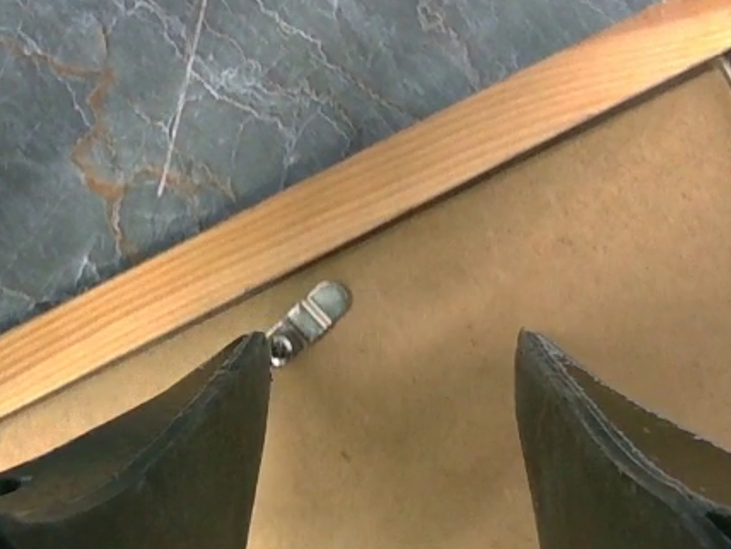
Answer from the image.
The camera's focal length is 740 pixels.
Tell me the distance between the camera and the spot at pixel (76,312).

The range from the camera to the spot at pixel (76,312) is 6.0 in.

Camera distance of the spot at pixel (209,353)?

The depth of the spot at pixel (209,353) is 6.4 in.

Compute the depth of the spot at pixel (678,2) in camera coordinates.

The estimated depth of the spot at pixel (678,2) from the camera is 5.6 in.

Depth comparison between the spot at pixel (356,33) and the spot at pixel (730,2): which is farther?

Depth comparison of the spot at pixel (356,33) and the spot at pixel (730,2): the farther is the spot at pixel (356,33).

the depth at the spot at pixel (248,472)?

The z-distance from the camera to the spot at pixel (248,472) is 5.1 in.

